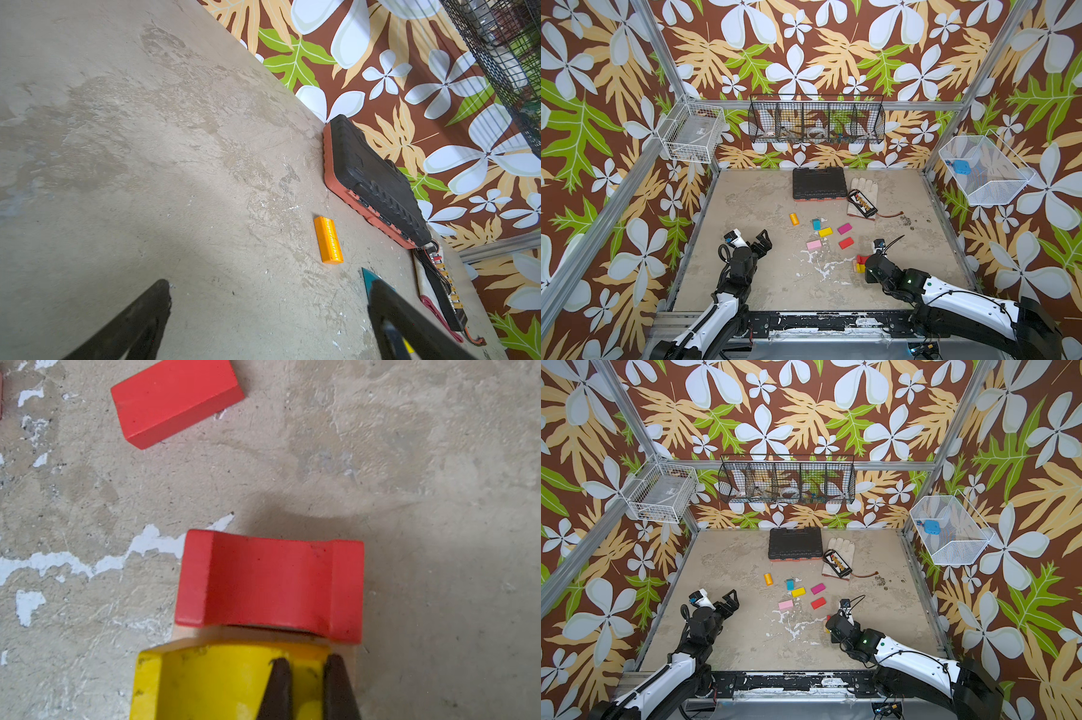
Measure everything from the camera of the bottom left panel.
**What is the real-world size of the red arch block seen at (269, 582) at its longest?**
The true length of the red arch block seen at (269, 582), not its pixel size, is 6.1 centimetres.

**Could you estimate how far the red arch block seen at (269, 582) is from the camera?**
The z-distance from the camera to the red arch block seen at (269, 582) is 11.6 centimetres.

